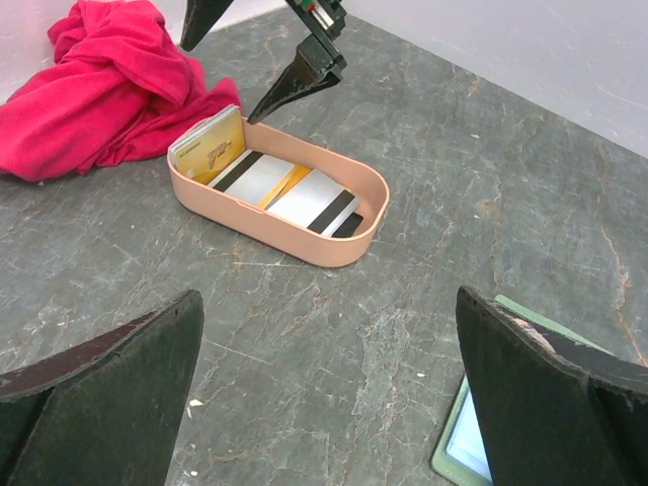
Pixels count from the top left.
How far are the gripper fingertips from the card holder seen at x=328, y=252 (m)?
roughly 0.200 metres
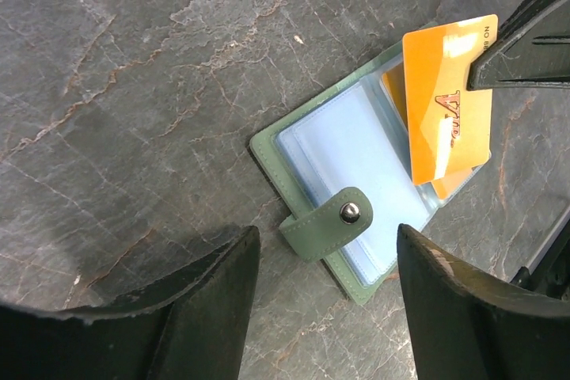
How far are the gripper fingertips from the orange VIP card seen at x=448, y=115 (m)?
roughly 0.100 metres
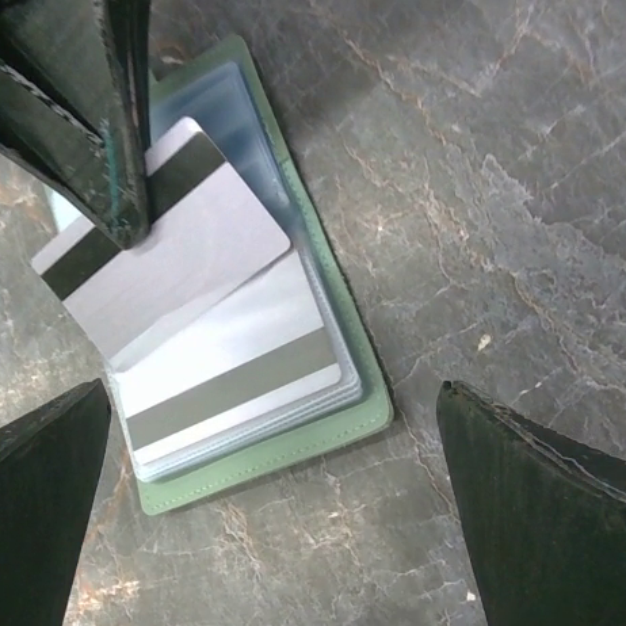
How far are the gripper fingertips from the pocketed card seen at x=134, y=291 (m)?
roughly 0.086 metres
